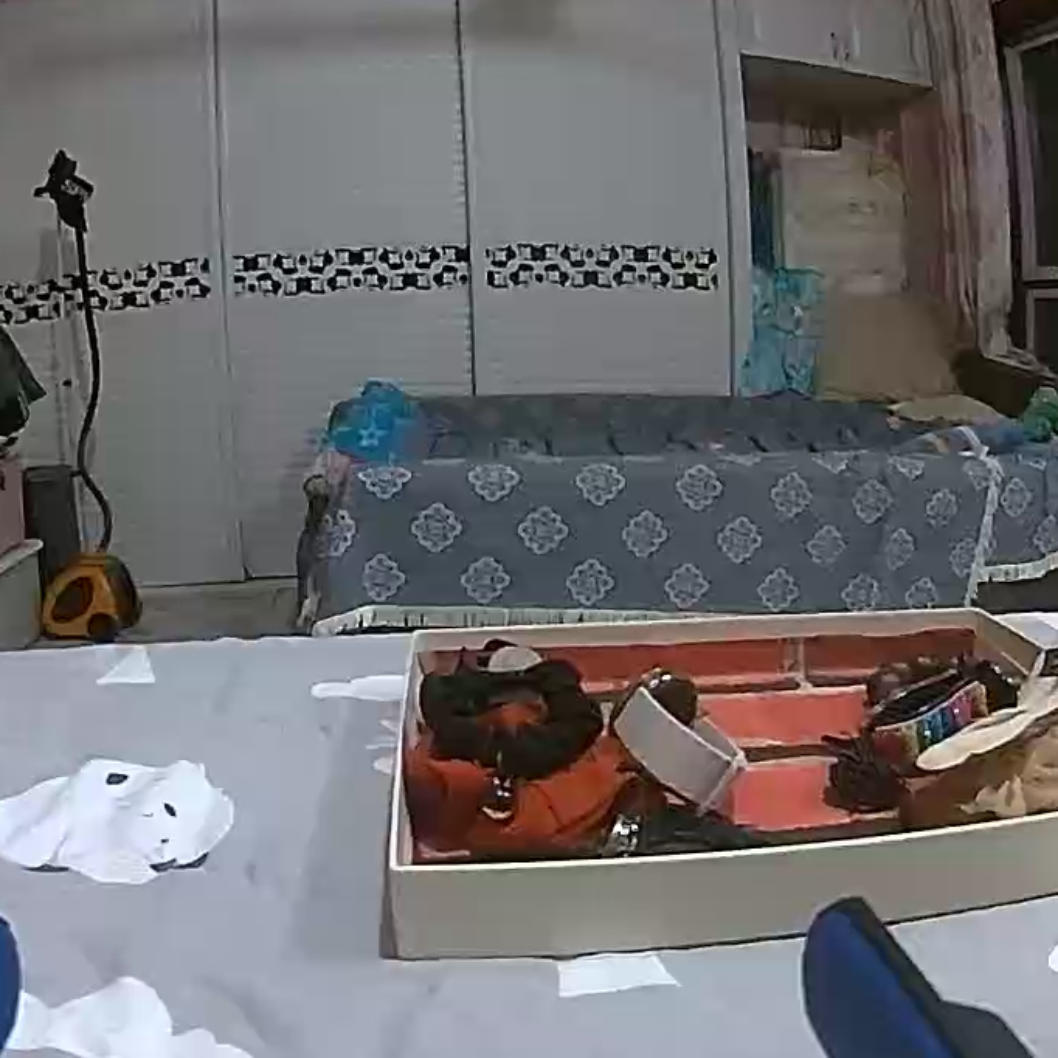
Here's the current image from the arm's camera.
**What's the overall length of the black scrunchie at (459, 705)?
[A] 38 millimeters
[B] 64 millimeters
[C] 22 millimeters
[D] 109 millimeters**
B

